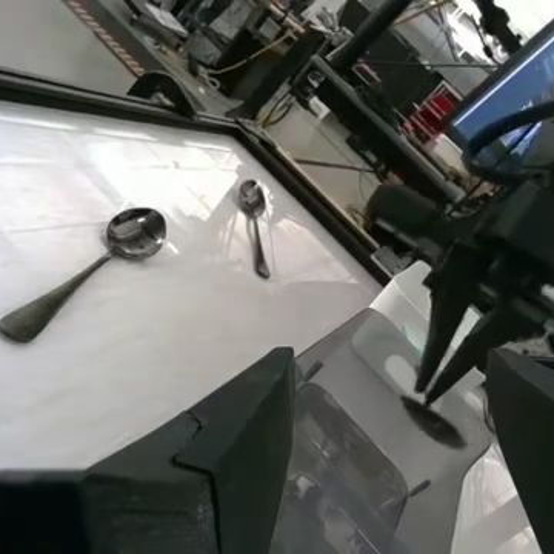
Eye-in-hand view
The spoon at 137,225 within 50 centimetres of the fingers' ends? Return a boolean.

True

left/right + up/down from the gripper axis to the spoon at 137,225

Left 16.8 centimetres; down 3.2 centimetres

